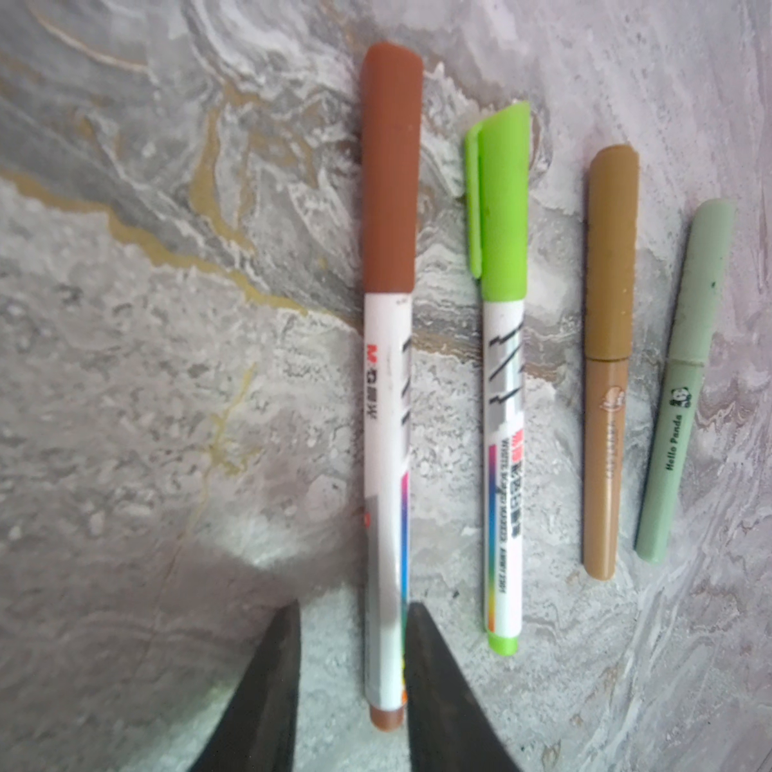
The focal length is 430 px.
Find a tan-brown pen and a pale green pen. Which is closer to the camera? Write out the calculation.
Tan-brown pen: pixel (612, 170), depth ≈ 12.4 cm
Pale green pen: pixel (715, 215), depth ≈ 16.4 cm
Compare the depths: 12.4 < 16.4
Closer to the camera: tan-brown pen
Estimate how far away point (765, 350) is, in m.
0.248
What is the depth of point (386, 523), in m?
0.098
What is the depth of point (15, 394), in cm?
6.5
